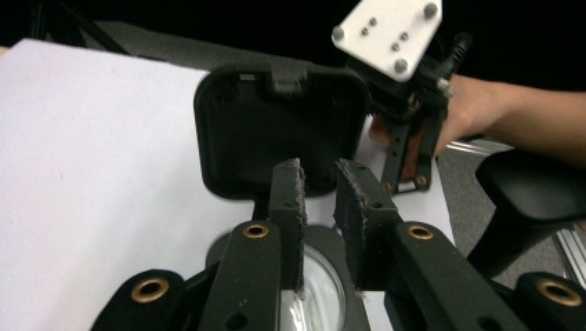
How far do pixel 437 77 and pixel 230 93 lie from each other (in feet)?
0.457

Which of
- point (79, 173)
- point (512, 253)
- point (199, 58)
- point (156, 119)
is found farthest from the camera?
point (199, 58)

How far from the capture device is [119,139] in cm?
28.9

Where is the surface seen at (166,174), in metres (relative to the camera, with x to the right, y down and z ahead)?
(-0.114, 0.009, 0.271)

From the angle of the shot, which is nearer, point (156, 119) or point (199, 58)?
point (156, 119)

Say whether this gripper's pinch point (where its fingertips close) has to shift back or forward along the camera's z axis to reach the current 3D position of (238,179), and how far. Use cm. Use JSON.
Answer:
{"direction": "forward", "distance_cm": 3.3}

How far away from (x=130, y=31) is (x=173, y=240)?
1856 mm

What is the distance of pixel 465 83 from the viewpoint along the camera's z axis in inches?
9.49

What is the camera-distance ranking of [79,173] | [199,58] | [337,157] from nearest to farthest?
[337,157] < [79,173] < [199,58]

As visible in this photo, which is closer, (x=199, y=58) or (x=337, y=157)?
(x=337, y=157)

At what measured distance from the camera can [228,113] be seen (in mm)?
123

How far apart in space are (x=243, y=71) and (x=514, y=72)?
1561 mm

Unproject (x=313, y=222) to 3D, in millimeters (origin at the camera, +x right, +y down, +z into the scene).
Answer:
(19, 50, 261)

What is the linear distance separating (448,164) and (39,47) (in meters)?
1.424

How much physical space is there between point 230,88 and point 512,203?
0.309m

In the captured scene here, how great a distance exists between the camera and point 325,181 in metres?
0.150

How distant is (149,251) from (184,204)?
0.046 metres

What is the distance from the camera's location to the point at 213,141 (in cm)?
12.9

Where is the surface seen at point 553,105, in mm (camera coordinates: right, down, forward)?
(237, -54, 268)

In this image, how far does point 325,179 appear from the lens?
14.9cm

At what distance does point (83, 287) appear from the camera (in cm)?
20.4

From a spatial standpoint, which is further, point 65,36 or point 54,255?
point 65,36

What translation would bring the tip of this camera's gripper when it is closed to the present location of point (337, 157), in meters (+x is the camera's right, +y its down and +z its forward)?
(0.011, -0.010, 0.028)

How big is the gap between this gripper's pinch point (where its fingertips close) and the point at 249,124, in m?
0.040

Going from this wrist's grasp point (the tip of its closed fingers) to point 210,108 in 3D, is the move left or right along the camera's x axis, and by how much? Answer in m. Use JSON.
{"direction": "left", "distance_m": 0.043}

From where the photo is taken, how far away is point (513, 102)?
10.08 inches

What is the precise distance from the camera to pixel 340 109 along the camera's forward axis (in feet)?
0.426
